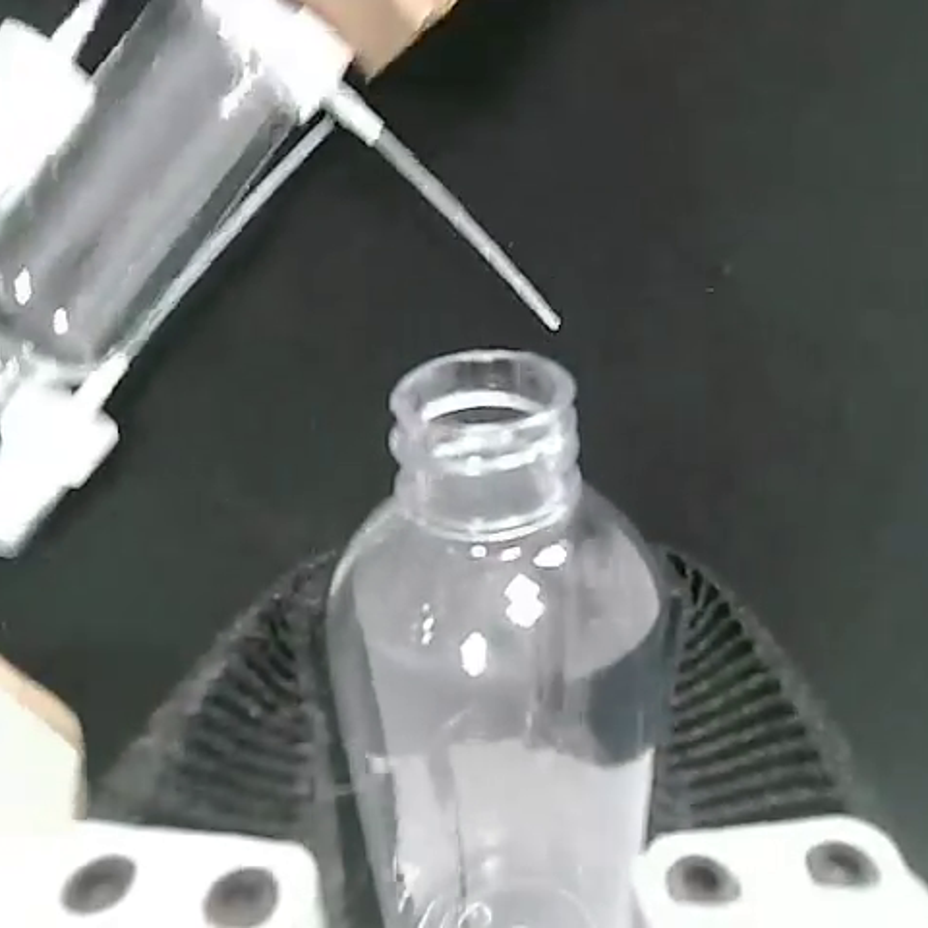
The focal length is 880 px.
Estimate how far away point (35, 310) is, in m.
0.22
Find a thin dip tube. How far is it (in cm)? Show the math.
Pixel: (457, 219)
Edges: (335, 95), (559, 319)
Apparent size = sqrt((559 - 335)^2 + (319 - 95)^2) = 317 px
Physical size ≈ 9.8 cm
Distance from the camera = focal length * physical size / apparent size = 880 * 9.8 / 317 = 27.2 cm
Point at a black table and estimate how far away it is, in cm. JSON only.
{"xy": [859, 289], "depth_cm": 35.6}
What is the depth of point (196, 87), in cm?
22.8
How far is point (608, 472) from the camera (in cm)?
31.7
